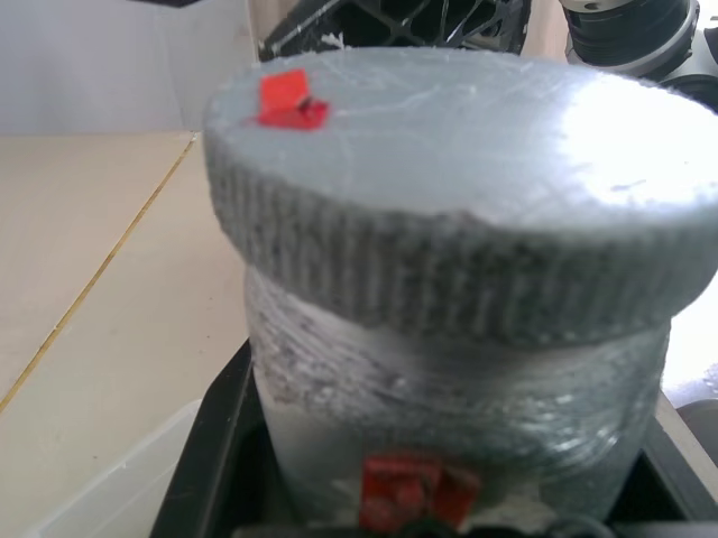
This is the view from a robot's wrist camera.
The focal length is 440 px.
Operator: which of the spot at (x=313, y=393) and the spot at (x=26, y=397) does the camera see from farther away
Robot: The spot at (x=26, y=397) is the farther one.
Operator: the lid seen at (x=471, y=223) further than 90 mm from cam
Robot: no
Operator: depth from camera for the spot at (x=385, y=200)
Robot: The depth is 49 mm.
